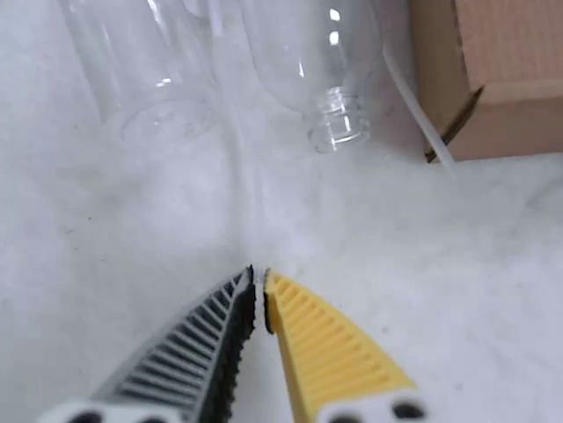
The estimated depth of the spot at (395, 344) from the camera is 6.6 inches.
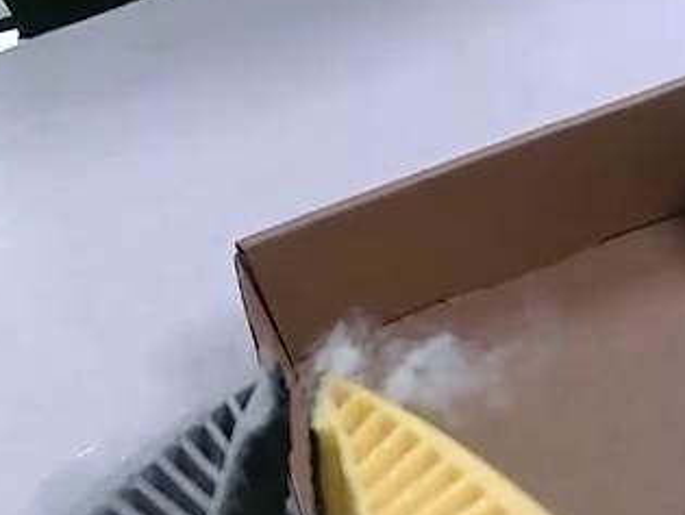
The estimated depth of the spot at (586, 216) from the camera is 11.9 inches.
